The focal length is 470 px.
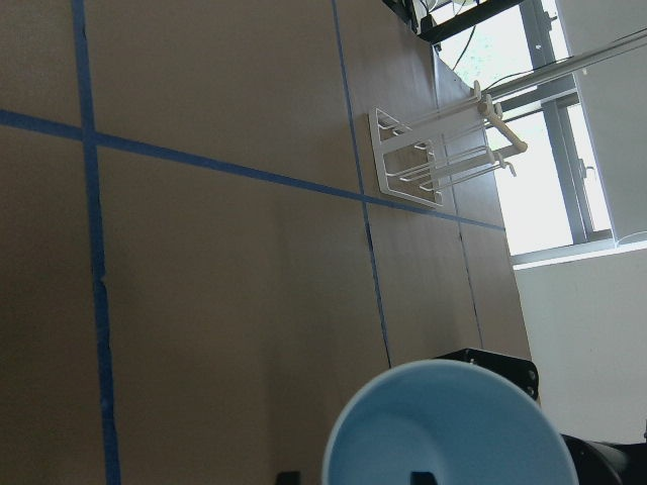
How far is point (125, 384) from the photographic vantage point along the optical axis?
321 mm

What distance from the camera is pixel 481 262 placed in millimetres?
1063

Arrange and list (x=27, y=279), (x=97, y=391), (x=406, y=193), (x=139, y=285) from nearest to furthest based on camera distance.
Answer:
(x=27, y=279), (x=97, y=391), (x=139, y=285), (x=406, y=193)

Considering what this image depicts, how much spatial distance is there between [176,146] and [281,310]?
0.605 ft

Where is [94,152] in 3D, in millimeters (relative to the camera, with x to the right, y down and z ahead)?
(-164, -66, 335)

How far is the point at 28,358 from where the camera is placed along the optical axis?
275mm

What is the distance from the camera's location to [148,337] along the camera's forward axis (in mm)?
341

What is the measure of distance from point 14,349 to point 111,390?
0.067 meters

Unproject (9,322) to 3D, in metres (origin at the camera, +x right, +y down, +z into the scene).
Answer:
(-0.181, 0.045, 0.270)

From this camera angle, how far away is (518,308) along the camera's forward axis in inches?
49.51

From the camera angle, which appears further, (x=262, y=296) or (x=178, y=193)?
(x=262, y=296)

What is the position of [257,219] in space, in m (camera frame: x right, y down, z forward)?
(-0.066, -0.025, 0.465)

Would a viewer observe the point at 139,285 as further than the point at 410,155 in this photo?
No

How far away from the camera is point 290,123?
1.792 feet

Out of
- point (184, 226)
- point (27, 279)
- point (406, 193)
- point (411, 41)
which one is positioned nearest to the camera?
point (27, 279)

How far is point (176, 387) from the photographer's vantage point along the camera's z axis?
352 millimetres

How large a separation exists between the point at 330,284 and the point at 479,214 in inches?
27.58

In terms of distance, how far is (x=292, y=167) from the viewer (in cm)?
53.1

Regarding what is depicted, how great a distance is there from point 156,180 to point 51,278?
114 mm

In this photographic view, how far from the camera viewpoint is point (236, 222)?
0.440 m

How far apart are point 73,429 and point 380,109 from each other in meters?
0.616

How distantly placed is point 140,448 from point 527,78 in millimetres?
1339

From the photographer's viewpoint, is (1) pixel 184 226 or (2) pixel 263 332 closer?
(1) pixel 184 226
